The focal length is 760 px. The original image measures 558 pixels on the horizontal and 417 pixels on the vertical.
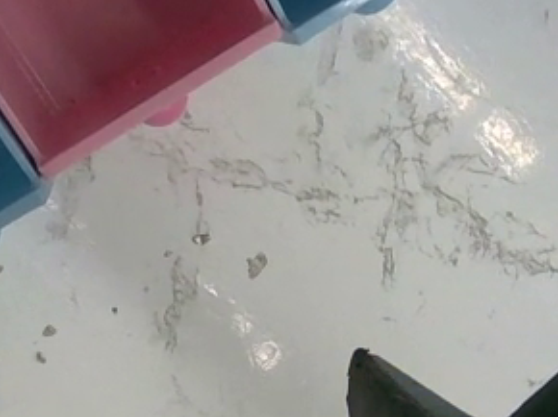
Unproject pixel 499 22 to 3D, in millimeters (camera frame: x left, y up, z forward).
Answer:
(-80, 68, 297)

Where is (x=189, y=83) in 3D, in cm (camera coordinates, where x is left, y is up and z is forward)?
(2.4, 3.2, 19.9)

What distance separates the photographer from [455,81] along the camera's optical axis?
0.299 meters

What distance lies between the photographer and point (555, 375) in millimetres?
349

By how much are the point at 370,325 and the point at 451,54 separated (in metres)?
0.111

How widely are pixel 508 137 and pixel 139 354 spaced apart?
0.169 meters

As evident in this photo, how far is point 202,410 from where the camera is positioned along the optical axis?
31.2 centimetres

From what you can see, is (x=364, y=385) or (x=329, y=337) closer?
(x=364, y=385)

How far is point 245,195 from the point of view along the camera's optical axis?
0.292 meters

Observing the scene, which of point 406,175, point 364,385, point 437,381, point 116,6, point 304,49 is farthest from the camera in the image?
point 437,381

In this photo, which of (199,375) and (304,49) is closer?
(304,49)

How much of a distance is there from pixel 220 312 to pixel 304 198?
5.6 centimetres

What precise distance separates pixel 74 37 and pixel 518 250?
19.7cm

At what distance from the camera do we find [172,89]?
19.8cm

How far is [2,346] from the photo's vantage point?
0.931 ft

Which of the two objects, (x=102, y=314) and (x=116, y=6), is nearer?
(x=116, y=6)

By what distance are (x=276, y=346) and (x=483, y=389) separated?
9.8 cm

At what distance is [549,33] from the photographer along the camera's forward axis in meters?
0.303

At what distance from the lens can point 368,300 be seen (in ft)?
1.036

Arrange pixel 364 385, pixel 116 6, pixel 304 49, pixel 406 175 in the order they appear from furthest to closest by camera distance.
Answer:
1. pixel 406 175
2. pixel 304 49
3. pixel 116 6
4. pixel 364 385

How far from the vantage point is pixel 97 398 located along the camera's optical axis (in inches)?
11.77

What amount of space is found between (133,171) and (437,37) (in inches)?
4.82

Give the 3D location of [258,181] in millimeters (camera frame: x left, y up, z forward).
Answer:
(8, 10, 291)
